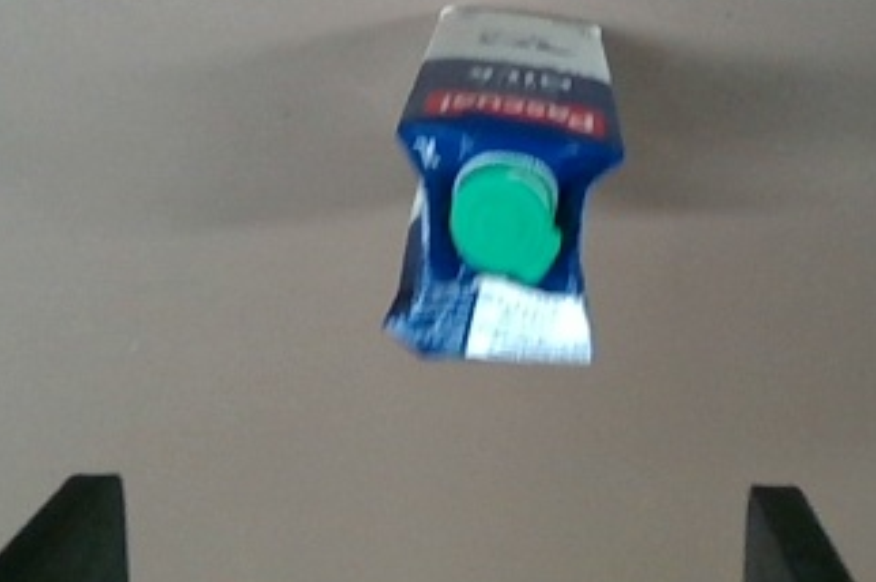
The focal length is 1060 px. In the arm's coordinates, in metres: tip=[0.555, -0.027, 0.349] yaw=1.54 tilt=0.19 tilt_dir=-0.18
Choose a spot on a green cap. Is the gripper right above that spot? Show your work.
Green cap: at (501, 218)
Where the gripper would land: (482, 214)
Offset right in the picture ≈ 0.005 m
Offset up in the picture ≈ -0.001 m
Picture right, in the arm's axes = (cos(yaw), sin(yaw)) = (cos(1.54), sin(1.54)) = (0.031, 1.000)
Picture up, in the arm's axes = (-sin(yaw), cos(yaw)) = (-1.000, 0.031)
Move = offset right * picture right + offset up * picture up = 0.005 * (0.031, 1.000) + (-0.001) * (-1.000, 0.031) = (0.001, 0.005) m
Target = tip + move = (0.555, -0.027) + (0.001, 0.005) = (0.556, -0.022) m
Distance to move = sqrt(0.001^2 + 0.005^2) = 0.005 m
Lined up (within 0.02 m)? 0.005 < 0.02, so yes
